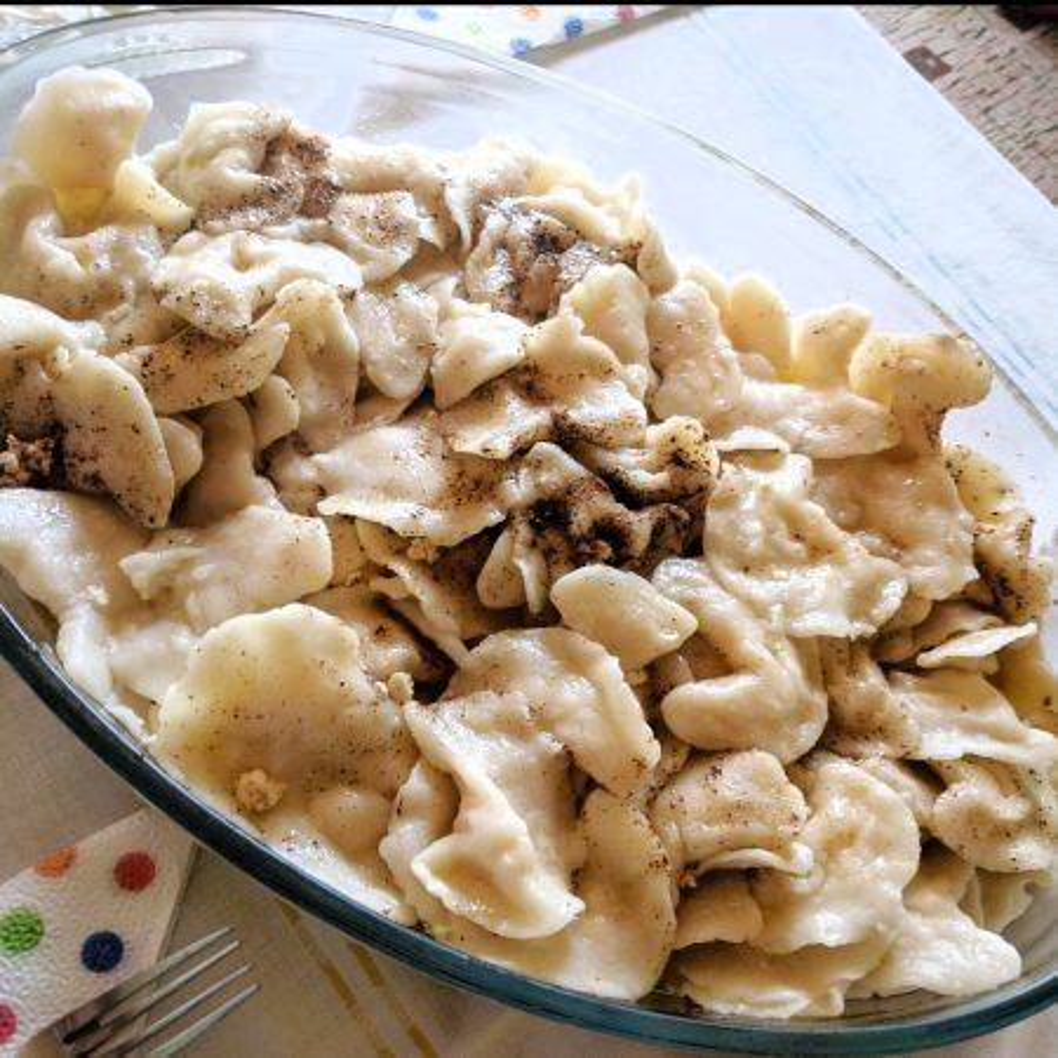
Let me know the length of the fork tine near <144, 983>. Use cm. 4.9 centimeters or so.
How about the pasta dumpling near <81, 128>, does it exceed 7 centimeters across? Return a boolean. false
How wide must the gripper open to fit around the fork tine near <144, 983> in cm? It's about 0.4 centimeters across.
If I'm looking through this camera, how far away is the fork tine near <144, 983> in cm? Roughly 53.2 centimeters from the viewpoint.
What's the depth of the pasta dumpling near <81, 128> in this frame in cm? It's roughly 61.0 centimeters from the lens.
